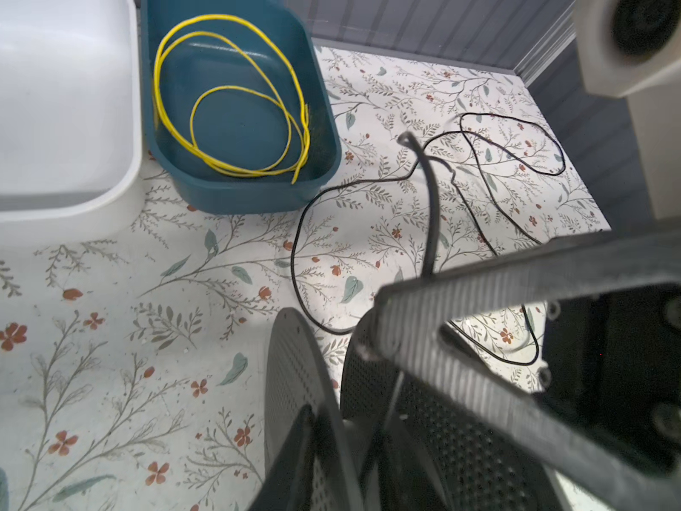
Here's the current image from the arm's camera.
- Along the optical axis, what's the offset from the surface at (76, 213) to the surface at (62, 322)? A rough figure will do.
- 28 millimeters
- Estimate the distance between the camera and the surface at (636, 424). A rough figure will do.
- 65 millimeters
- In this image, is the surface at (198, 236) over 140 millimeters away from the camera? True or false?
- true
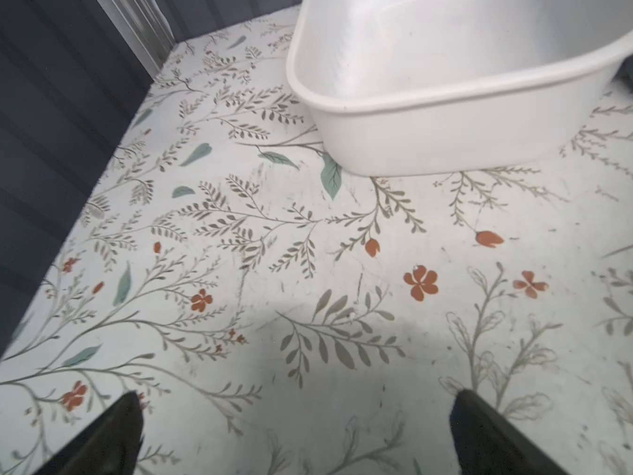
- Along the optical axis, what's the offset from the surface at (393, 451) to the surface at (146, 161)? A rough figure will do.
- 154 millimeters
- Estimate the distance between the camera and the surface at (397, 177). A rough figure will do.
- 198 millimeters
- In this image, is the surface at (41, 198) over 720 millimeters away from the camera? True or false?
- false
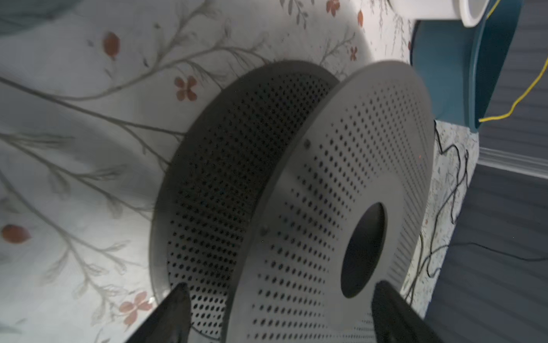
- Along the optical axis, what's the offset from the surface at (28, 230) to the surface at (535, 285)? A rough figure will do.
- 586 millimeters
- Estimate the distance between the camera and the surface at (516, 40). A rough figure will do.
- 495 millimeters
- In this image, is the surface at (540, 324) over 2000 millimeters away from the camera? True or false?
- false
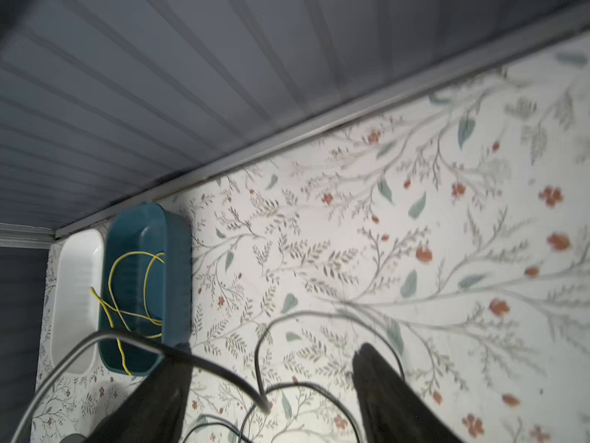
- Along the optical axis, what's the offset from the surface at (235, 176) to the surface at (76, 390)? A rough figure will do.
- 94 millimeters
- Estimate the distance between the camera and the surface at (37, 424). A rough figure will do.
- 539 millimeters
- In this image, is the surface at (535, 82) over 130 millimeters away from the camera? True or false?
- true
